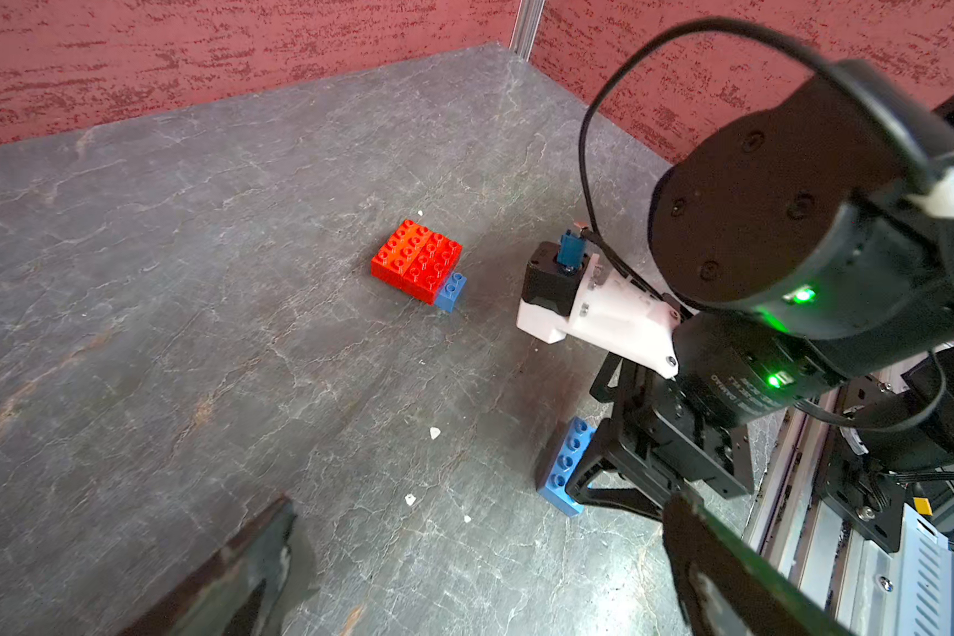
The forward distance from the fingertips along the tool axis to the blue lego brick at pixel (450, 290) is 26 cm.
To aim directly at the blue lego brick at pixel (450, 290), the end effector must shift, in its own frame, down.
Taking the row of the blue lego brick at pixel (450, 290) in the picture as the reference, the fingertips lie below it.
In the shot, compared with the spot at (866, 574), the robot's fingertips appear higher.
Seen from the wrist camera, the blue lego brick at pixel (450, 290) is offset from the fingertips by 3 cm left.
